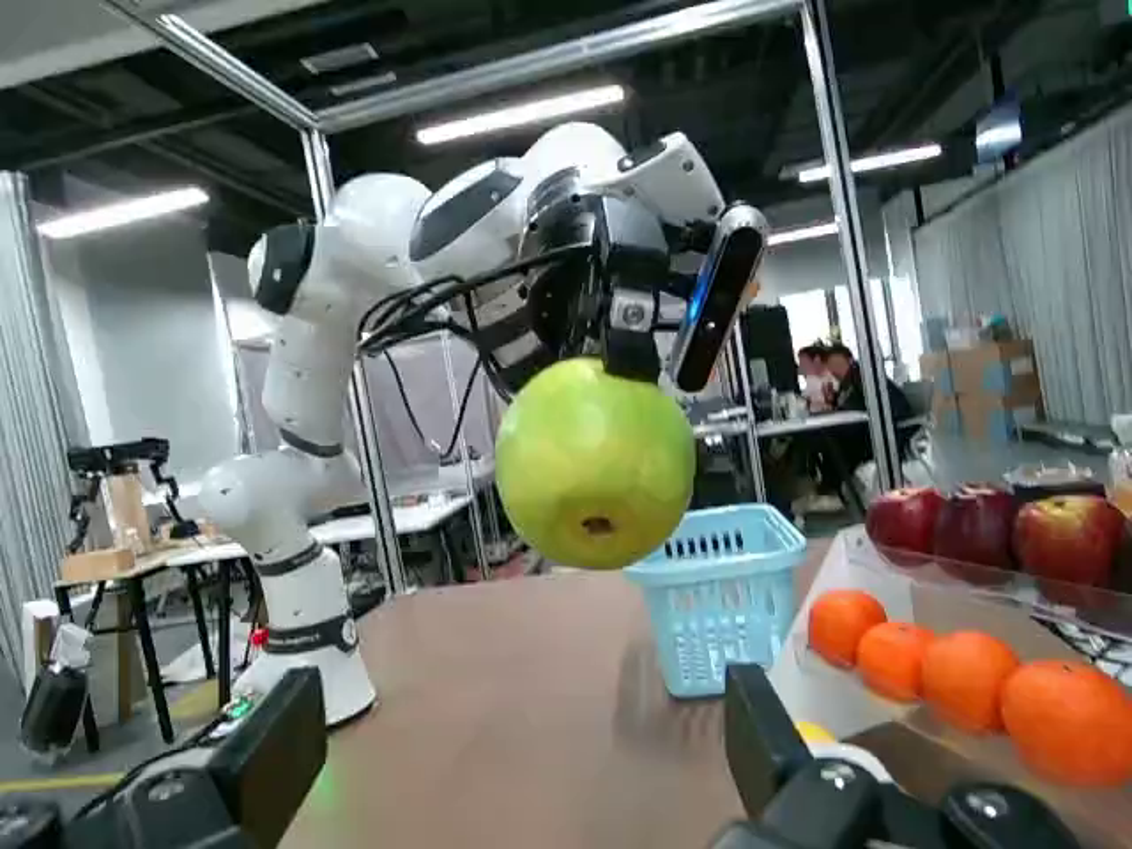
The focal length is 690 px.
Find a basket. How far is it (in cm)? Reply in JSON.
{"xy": [724, 596], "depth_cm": 82.9}
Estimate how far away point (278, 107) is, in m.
1.425
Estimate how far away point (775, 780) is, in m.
0.104
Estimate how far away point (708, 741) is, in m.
0.760
